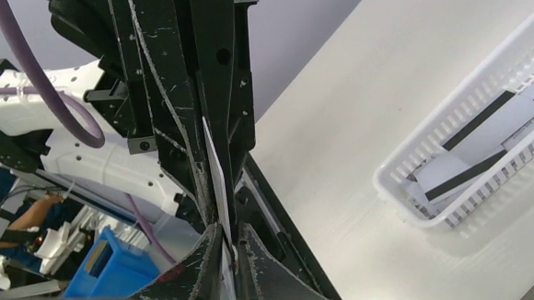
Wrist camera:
The distance separating the white basket near x=508, y=68 from the fingertips is 40.6cm.
